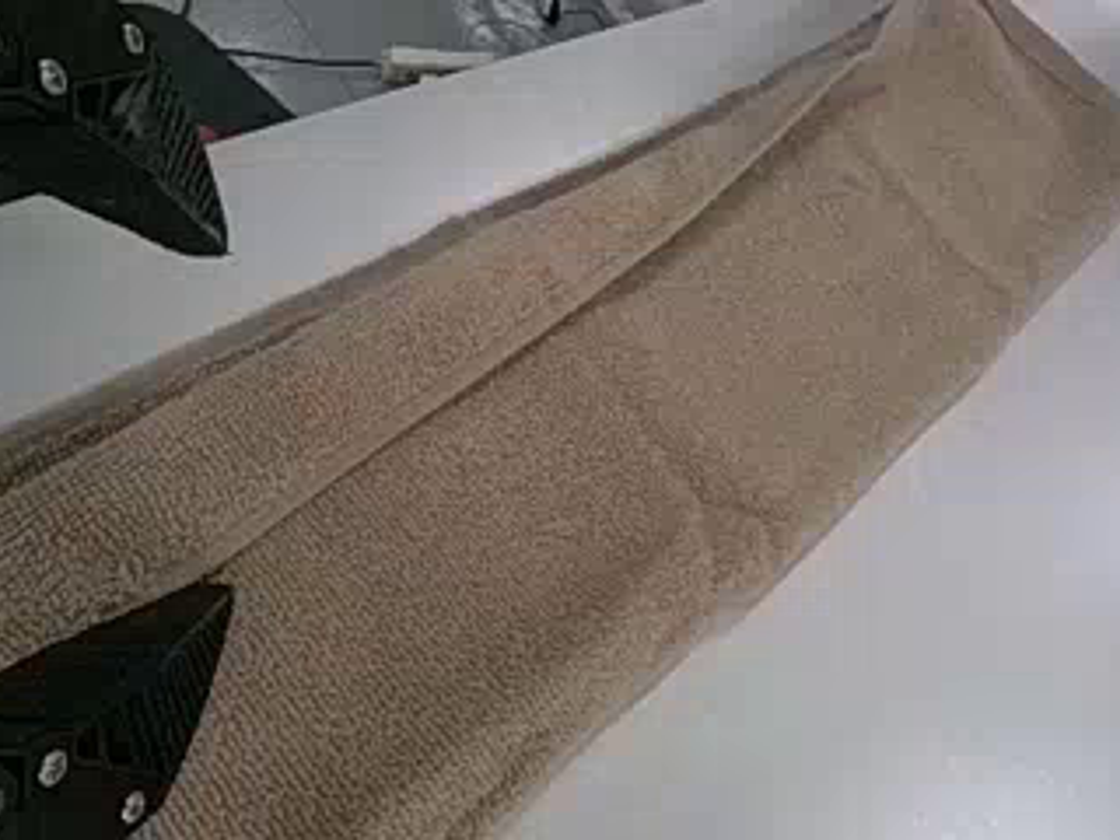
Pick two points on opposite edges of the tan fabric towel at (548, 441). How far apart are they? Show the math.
Actual size ~ 15.6 cm
Edges: (447, 229), (660, 677)
Size in the image = sqrt((660 - 447)**2 + (677 - 229)**2) = 496 px
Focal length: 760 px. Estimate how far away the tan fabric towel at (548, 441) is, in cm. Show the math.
Depth = focal length * actual size / size in the image = 760 * 15.6 / 496 = 23.9 cm
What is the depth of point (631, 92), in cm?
31.2
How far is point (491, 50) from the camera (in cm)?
146.4
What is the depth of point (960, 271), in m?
0.33
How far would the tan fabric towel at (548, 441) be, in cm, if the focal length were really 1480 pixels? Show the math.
Depth = focal length * actual size / size in the image = 1480 * 15.6 / 496 = 46.5 cm
